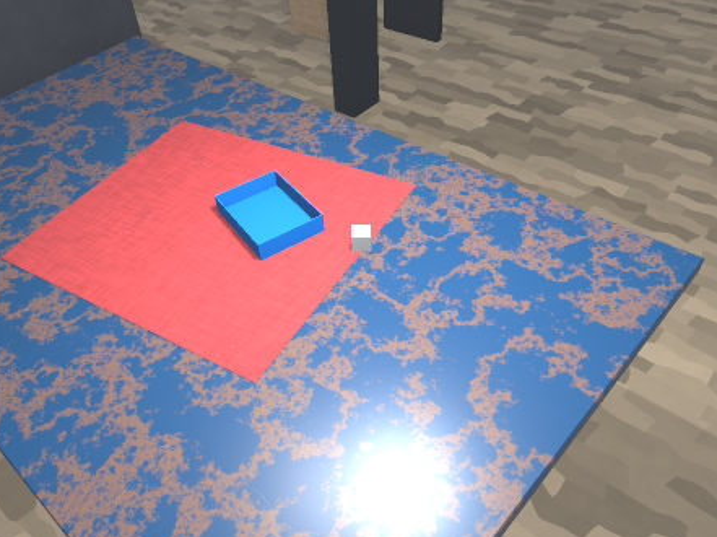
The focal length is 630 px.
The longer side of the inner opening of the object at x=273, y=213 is 143 mm.
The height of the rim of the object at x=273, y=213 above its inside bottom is 29 mm.
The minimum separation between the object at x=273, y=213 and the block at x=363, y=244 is 47 mm.
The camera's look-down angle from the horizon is 44°.
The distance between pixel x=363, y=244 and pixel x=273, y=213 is 168 mm.
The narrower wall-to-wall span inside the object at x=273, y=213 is 106 mm.
